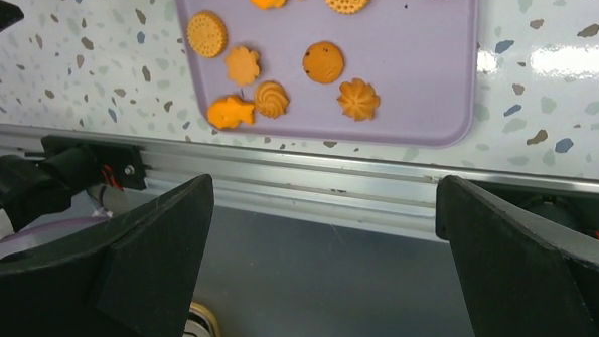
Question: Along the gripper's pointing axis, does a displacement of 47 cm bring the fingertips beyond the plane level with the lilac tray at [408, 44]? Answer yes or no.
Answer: yes

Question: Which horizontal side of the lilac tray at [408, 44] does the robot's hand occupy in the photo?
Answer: left

